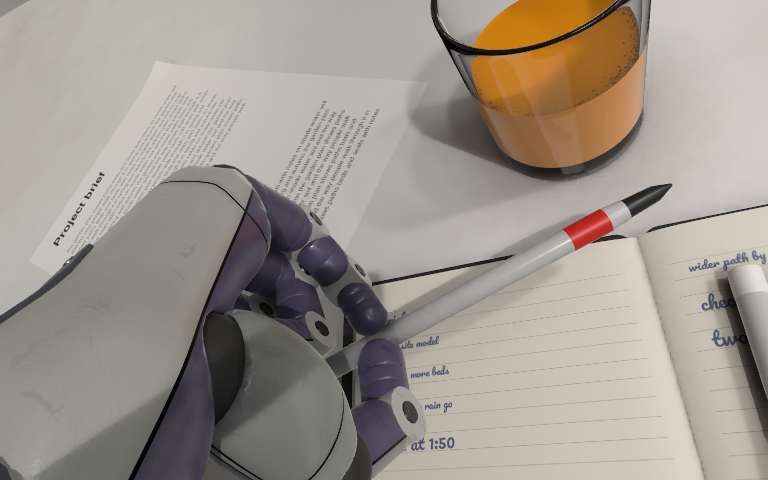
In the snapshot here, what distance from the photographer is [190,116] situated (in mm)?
414

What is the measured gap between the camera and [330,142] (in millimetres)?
328

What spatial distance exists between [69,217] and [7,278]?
2.91 inches

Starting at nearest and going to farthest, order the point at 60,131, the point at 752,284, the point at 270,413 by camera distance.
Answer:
1. the point at 270,413
2. the point at 752,284
3. the point at 60,131

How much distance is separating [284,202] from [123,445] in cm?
9.9

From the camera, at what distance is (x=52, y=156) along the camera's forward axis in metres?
0.49

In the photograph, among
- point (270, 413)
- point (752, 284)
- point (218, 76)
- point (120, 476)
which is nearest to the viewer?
point (120, 476)

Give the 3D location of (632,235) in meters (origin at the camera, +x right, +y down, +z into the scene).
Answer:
(0.108, -0.002, 0.220)

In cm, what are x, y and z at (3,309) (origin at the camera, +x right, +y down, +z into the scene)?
(-30.9, 5.6, 40.9)

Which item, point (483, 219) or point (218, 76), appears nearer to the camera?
point (483, 219)

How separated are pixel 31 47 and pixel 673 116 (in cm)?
74.5

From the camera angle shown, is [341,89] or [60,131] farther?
[60,131]

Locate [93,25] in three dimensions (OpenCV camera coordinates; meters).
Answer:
(-0.341, -0.252, 0.591)

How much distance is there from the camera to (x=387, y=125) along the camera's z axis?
313mm

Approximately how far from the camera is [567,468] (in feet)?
0.61

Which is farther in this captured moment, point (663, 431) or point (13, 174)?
point (13, 174)

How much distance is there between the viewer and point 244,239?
0.12 m

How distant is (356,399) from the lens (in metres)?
0.23

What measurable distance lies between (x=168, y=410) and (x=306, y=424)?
0.03 meters

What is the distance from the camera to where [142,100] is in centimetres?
46.0

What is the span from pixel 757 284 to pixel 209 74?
40.9cm

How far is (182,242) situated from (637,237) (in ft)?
0.61

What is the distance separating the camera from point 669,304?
19.4cm
